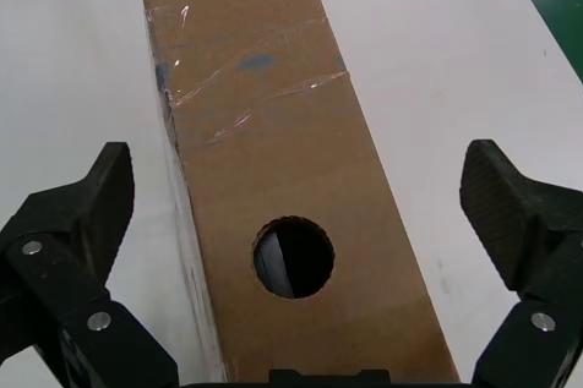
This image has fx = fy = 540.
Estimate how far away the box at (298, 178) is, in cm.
13.6
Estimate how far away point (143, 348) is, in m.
0.076
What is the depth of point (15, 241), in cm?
10.1
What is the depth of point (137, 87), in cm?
40.7
